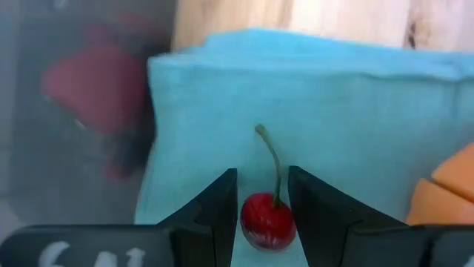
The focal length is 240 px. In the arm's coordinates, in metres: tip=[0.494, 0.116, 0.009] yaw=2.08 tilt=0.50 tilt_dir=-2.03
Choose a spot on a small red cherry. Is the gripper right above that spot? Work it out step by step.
Small red cherry: at (268, 218)
Going straight down, the gripper lands at: (261, 177)
Gap right in the picture ≈ 0.004 m
Gap up in the picture ≈ -0.015 m
Picture right, in the arm's axes = (cos(yaw), sin(yaw)) = (cos(2.08), sin(2.08)) = (-0.487, 0.873)
Picture up, in the arm's axes = (-sin(yaw), cos(yaw)) = (-0.873, -0.487)
Move = gap right · picture right + gap up · picture up = 0.004 · (-0.487, 0.873) + (-0.015) · (-0.873, -0.487) = (0.011, 0.011) m
Goal = tip + move = (0.494, 0.116) + (0.011, 0.011) = (0.505, 0.127) m
Length of the move = √(0.011² + 0.011²) = 0.016 m
Lined up (within 0.02 m)? 0.016 < 0.02, so yes
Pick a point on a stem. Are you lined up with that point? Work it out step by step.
Stem: at (273, 160)
Going straight down, the gripper lands at: (261, 177)
Gap right in the picture ≈ 0.006 m
Gap up in the picture ≈ 0.008 m
Picture right, in the arm's axes = (cos(yaw), sin(yaw)) = (cos(2.08), sin(2.08)) = (-0.487, 0.873)
Picture up, in the arm's axes = (-sin(yaw), cos(yaw)) = (-0.873, -0.487)
Move = gap right · picture right + gap up · picture up = 0.006 · (-0.487, 0.873) + 0.008 · (-0.873, -0.487) = (-0.010, 0.001) m
Goal = tip + move = (0.494, 0.116) + (-0.010, 0.001) = (0.484, 0.117) m
Length of the move = √((-0.010)² + 0.001²) = 0.010 m
Lined up (within 0.02 m)? 0.010 < 0.02, so yes
